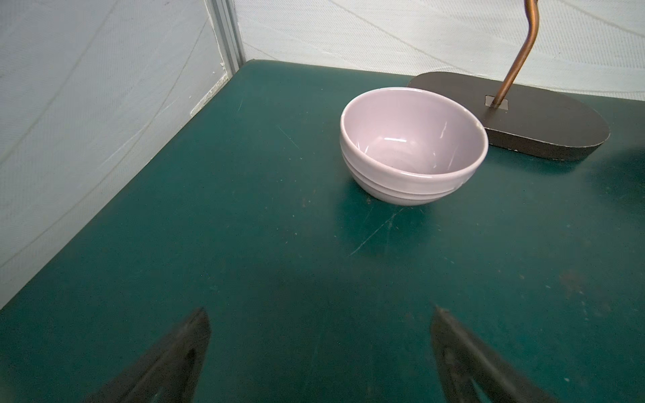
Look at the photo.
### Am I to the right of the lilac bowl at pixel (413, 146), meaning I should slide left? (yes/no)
no

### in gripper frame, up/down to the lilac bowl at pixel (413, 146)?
1.1 inches up

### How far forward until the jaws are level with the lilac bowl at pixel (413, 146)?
roughly 6.4 inches

